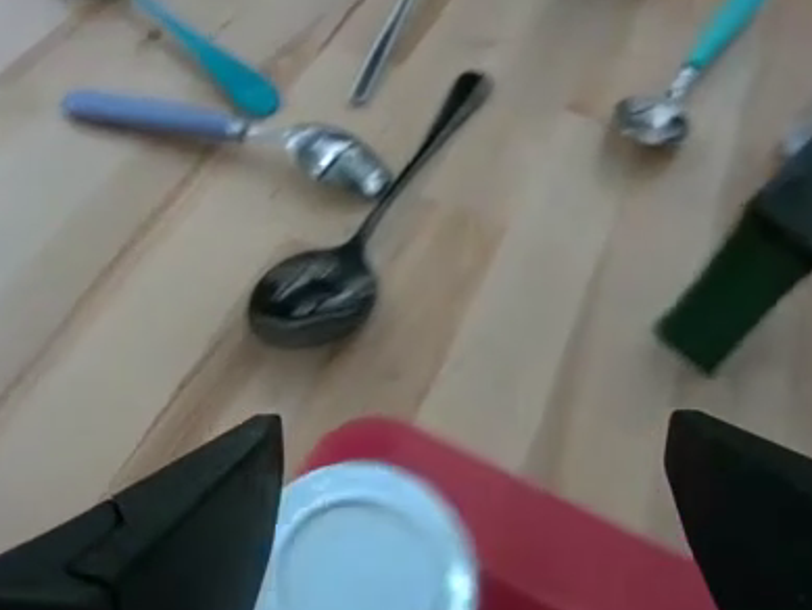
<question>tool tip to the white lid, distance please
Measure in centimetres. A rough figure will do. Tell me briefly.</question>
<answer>About 4 cm straight-line.</answer>
